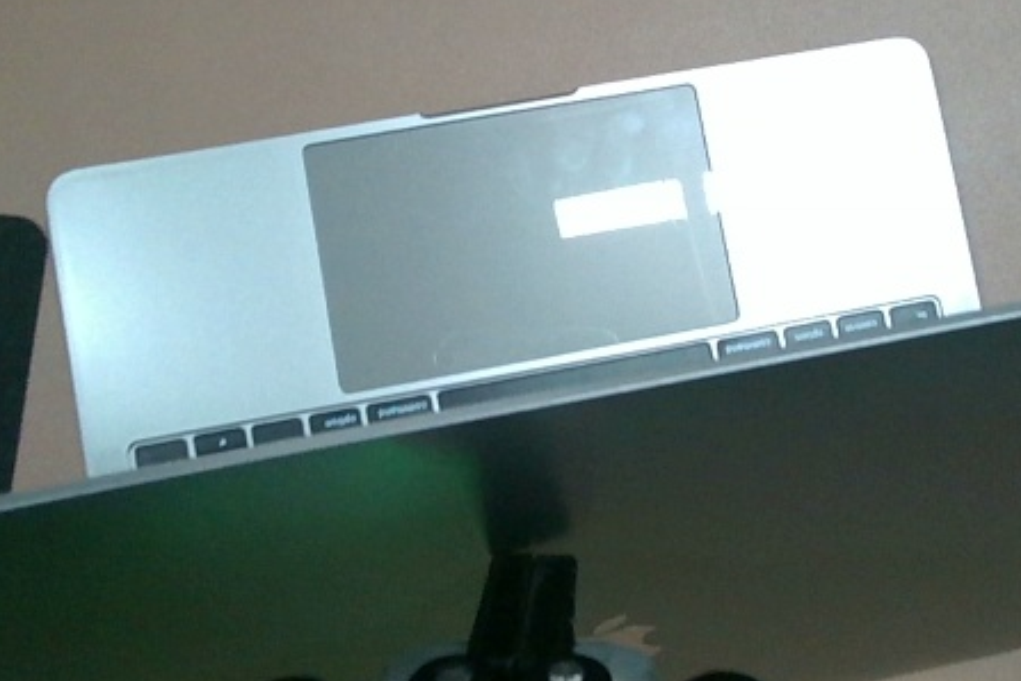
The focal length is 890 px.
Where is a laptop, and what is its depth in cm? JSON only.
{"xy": [266, 293], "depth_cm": 29.1}
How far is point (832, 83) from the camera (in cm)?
31.1
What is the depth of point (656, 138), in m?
0.305
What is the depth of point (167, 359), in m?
0.288
